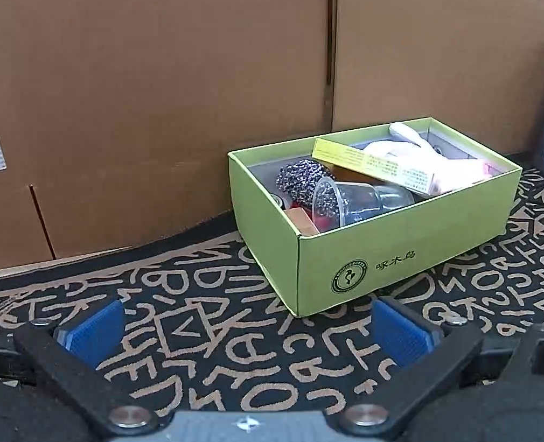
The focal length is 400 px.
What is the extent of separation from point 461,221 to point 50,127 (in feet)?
1.32

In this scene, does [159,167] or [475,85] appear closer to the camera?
[159,167]

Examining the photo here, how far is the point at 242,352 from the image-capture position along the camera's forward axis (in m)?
0.30

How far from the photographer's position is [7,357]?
0.08 metres

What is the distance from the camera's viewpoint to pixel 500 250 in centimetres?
40.7

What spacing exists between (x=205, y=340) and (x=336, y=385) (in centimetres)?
11.0

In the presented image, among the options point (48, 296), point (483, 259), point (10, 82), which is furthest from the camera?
point (483, 259)

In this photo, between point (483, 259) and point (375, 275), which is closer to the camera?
point (375, 275)

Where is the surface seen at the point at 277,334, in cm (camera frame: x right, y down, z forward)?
(0.5, 9.2, 31.8)

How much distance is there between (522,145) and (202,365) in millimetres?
646

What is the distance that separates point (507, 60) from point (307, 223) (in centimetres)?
44.2

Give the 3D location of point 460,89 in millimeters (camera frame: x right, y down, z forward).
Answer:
(268, -182, 499)

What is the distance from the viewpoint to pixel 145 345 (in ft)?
0.99

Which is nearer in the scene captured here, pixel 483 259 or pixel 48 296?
pixel 48 296

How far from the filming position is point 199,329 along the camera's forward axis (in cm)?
31.9

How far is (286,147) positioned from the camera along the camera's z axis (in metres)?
0.42

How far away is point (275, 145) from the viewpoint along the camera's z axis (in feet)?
1.37

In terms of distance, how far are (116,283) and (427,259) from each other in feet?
0.99

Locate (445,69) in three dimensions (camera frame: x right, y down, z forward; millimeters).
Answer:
(236, -200, 475)

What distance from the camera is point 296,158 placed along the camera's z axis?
0.43 metres

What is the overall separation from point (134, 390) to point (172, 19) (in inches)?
12.68

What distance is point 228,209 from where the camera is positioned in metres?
0.46

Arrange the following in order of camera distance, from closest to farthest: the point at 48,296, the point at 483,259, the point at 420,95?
the point at 48,296, the point at 483,259, the point at 420,95
